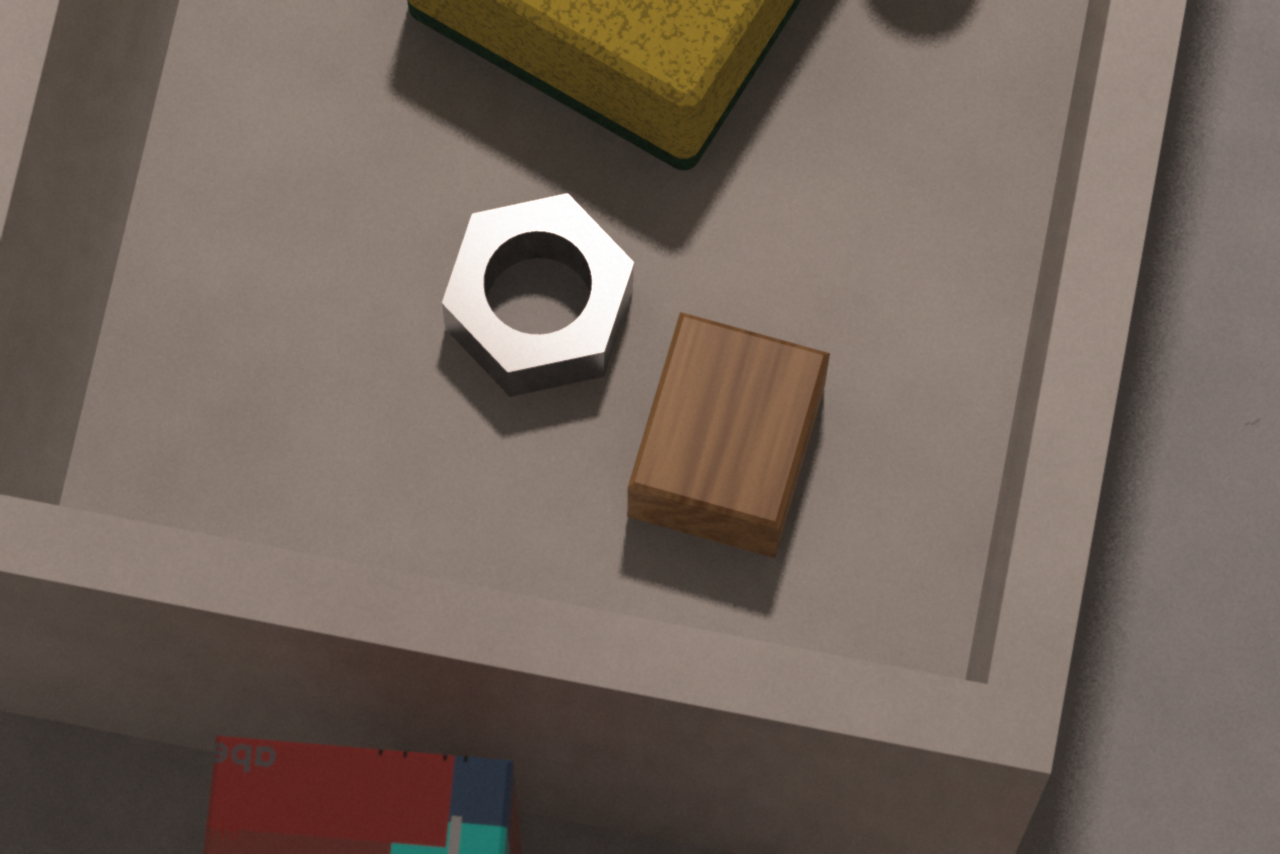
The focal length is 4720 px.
Input: Work out how far the nut located at (x=519, y=242) is from the block located at (x=727, y=434). No need to be exact. Answer in a sentence.
Output: The segment joining the nut located at (x=519, y=242) and the block located at (x=727, y=434) has a length of 6 cm.
Input: So how far away from us is the block located at (x=727, y=434) in this picture? No need to be exact. Answer in a sentence.
Output: Judging by eye, the block located at (x=727, y=434) is 88 cm from the camera.
Input: Distance of the nut located at (x=519, y=242) from the lens? No need to be exact. Use a full sentence.
Output: The camera's distance to the nut located at (x=519, y=242) comes out to 90 cm.
Input: Where along the depth axis is the spot at (x=839, y=777), counting from the camera? No need to be exact. Tell me briefly.
Output: The depth of the spot at (x=839, y=777) is 80 cm.
